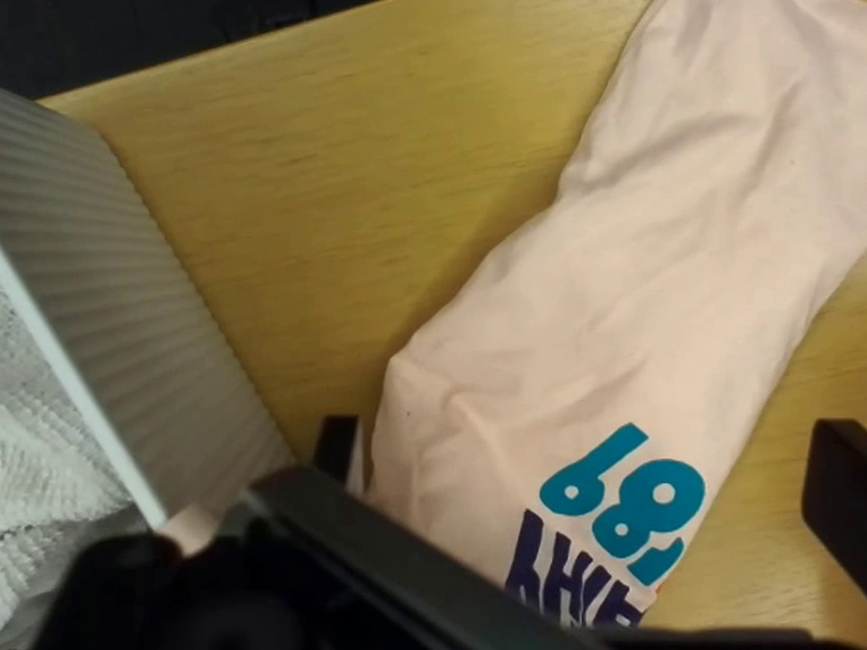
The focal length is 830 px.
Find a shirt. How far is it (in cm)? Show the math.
Location: (664, 221)
Opposite edges: (553, 200), (793, 350)
Span in the image = sqrt((793 - 553)^2 + (350 - 200)^2) = 283 px
True span: about 11.3 cm
Depth = focal length * true span / span in the image = 830 * 11.3 / 283 = 33.1 cm
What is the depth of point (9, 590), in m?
0.289
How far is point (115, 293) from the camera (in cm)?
25.9
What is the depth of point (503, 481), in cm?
35.1
